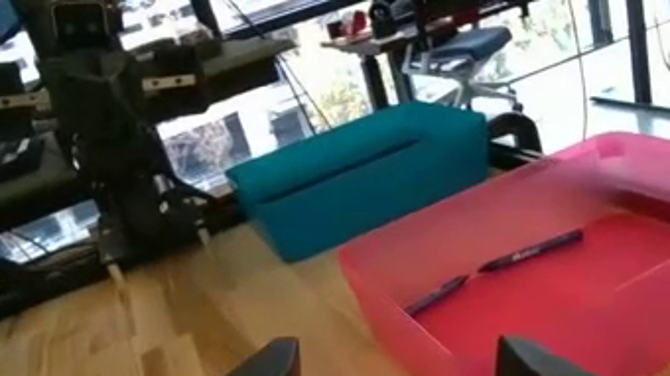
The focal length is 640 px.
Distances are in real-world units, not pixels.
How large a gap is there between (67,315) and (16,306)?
3.54 inches

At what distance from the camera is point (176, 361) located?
0.507 metres

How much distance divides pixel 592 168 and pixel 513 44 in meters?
3.409

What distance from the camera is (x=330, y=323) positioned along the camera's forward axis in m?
0.496

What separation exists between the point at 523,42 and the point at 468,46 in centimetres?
35.6

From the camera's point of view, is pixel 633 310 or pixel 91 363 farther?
pixel 91 363

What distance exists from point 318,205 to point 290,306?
0.370ft

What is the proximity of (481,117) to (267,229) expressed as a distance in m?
0.250

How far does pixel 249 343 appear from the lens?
1.650 feet

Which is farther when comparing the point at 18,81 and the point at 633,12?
the point at 633,12

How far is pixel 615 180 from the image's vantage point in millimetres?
525

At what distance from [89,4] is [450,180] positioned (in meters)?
0.377

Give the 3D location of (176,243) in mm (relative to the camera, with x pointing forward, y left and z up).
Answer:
(756, 187, -66)

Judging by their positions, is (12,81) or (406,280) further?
(12,81)

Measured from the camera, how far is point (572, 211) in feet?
1.703

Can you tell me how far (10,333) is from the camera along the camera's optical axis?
656 millimetres

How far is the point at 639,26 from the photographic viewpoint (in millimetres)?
3305

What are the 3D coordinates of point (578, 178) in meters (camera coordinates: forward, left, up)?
(0.517, -0.196, 0.007)

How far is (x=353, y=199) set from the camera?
0.628 metres

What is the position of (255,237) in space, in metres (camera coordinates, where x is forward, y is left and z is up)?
(0.721, 0.089, -0.057)

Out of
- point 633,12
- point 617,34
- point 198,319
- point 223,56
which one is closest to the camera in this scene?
point 198,319

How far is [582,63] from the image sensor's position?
149.92 inches

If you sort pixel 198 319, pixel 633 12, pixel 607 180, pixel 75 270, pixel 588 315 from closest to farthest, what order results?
pixel 588 315
pixel 607 180
pixel 198 319
pixel 75 270
pixel 633 12
